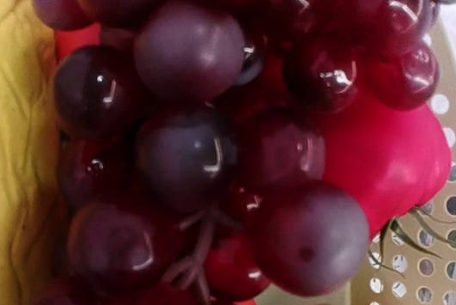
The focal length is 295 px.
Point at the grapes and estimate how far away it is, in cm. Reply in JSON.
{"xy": [183, 165], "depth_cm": 4.8}
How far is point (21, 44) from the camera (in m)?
0.064
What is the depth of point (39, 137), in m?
0.072
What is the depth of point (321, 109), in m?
0.063
